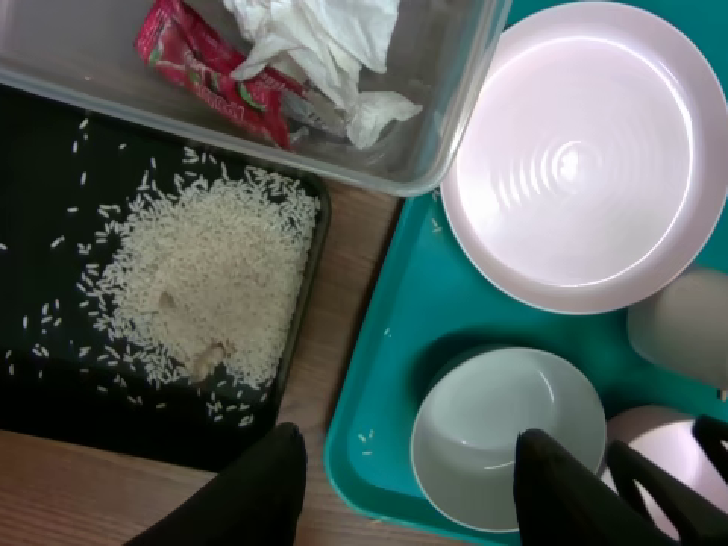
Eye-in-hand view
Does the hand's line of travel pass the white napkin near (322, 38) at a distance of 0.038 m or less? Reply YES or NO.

NO.

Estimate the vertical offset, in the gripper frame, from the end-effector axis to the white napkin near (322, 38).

0.070 m up.

